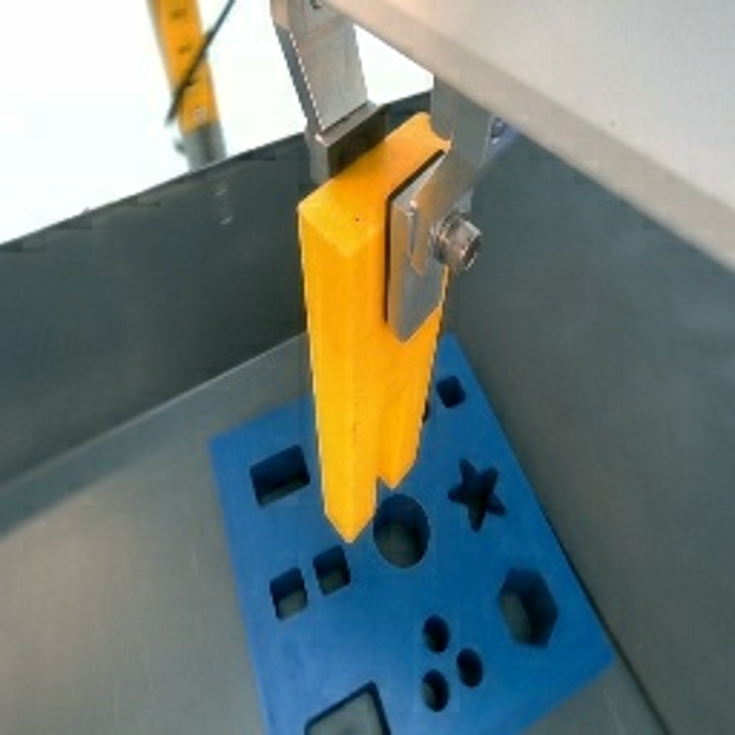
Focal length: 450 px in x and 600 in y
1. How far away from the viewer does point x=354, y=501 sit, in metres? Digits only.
0.211
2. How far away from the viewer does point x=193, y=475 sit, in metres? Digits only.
0.399
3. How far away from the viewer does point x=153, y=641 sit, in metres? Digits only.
0.341
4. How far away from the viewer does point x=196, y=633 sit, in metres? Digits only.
0.345
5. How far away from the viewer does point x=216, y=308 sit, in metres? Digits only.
0.414
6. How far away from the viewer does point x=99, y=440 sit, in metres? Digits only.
0.408
